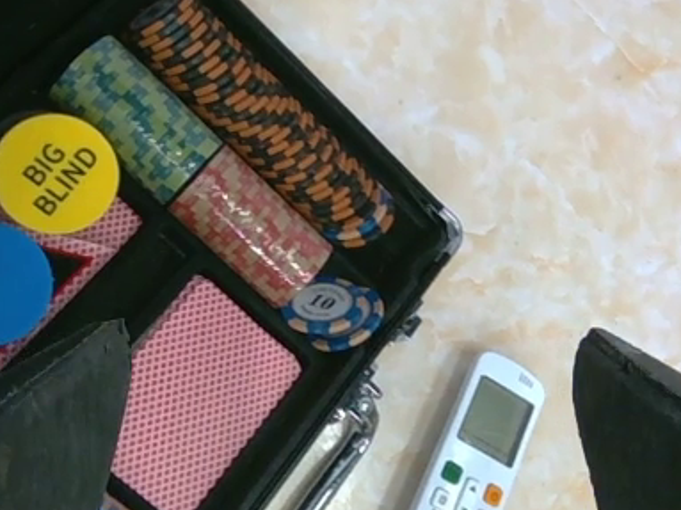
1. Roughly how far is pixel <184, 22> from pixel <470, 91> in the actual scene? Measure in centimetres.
18.2 cm
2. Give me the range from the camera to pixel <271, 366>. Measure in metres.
0.352 m
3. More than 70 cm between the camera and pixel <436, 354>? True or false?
false
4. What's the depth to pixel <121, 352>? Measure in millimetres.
151 mm
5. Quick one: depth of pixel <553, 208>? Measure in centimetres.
46.1 cm
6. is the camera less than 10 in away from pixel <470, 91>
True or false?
false
